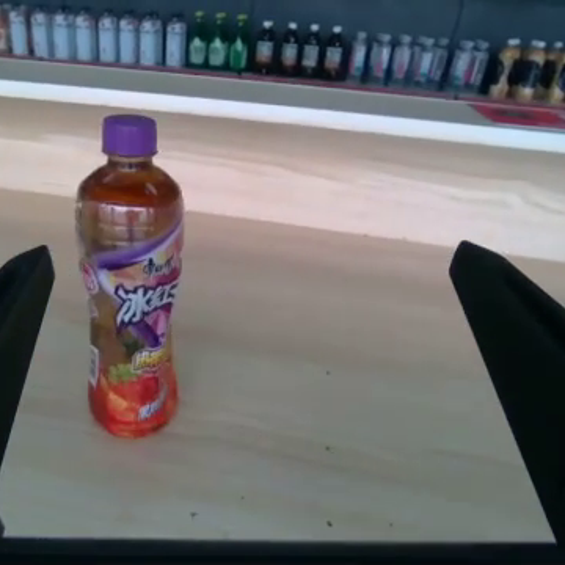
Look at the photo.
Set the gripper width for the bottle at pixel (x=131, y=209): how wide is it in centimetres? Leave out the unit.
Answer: 5.5
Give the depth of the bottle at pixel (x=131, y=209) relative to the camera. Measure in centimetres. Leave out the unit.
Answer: 27.2
